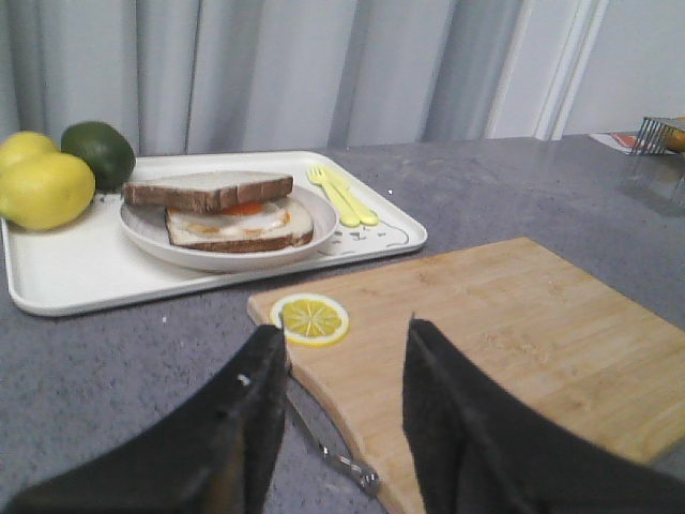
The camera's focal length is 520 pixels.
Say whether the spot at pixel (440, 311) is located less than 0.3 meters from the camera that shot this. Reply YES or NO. NO.
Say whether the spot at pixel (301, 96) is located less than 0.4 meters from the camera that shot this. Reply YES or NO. NO.
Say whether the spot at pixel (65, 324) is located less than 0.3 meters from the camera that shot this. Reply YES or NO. NO.
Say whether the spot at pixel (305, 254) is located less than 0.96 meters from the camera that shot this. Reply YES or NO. YES.
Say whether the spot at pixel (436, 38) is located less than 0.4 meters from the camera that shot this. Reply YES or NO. NO.
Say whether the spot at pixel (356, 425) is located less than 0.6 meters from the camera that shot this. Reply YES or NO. YES.
